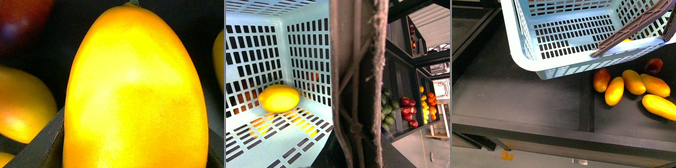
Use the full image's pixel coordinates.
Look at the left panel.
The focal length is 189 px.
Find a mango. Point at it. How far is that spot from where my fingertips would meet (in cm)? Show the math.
Where the fingertips would meet: pixel (122, 110), depth ≈ 10.0 cm
Mango: pixel (132, 85), depth ≈ 6.3 cm
Ahead = object depth - fingertip depth = 6.3 - 10.0 = -3.7 cm
Right of the fingertips ≈ 0.0 cm
Down from the fingertips ≈ -1.7 cm
Straight-line distance = √(ahead² + right² + down²) = √((-3.7)² + 0.0² + (-1.7)²) = 4.1 cm
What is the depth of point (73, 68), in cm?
7.2
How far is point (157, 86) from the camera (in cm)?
6.3
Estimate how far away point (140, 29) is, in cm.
6.7
